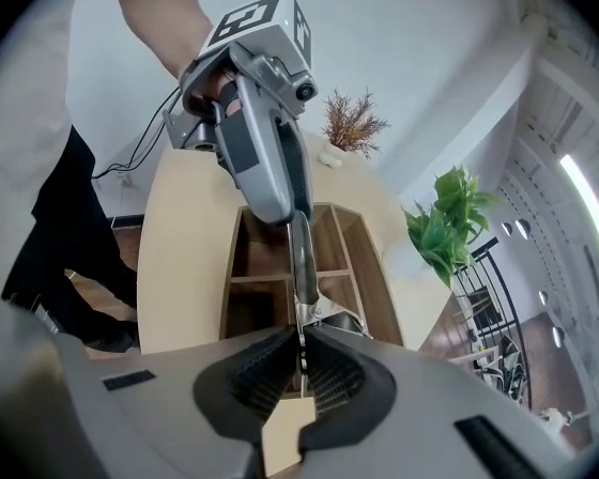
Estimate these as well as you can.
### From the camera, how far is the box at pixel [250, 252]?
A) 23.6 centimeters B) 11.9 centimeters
A

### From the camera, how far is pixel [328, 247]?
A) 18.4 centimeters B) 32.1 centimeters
A

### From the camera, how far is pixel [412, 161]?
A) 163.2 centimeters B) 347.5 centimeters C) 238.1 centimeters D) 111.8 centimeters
D

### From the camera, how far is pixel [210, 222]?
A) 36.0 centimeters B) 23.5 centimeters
B

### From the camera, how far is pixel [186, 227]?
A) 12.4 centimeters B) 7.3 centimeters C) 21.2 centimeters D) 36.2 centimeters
C

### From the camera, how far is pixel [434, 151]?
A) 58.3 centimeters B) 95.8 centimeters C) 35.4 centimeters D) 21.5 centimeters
B

